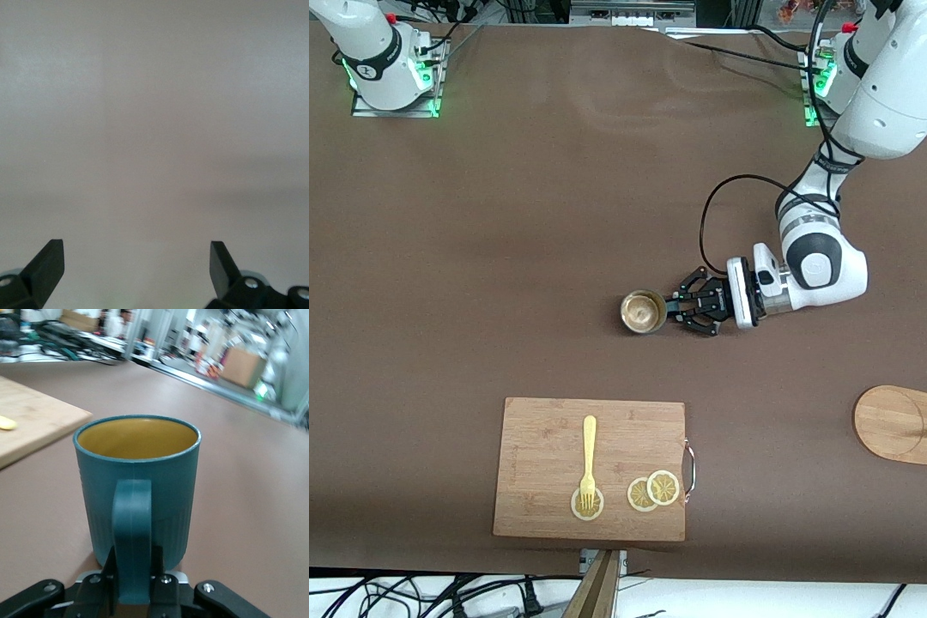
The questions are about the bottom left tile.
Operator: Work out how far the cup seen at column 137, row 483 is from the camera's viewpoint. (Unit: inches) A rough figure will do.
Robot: It's about 5 inches away.
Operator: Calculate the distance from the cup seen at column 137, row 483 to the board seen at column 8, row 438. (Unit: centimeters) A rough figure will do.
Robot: Straight line: 23 centimeters.
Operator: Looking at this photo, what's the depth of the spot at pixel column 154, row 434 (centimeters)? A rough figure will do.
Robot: Somewhere near 18 centimeters.
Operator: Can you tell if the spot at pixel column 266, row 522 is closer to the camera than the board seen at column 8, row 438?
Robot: nope
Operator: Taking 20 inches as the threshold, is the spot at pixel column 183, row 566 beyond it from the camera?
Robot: nope
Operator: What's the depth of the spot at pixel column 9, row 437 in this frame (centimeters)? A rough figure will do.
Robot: 28 centimeters.
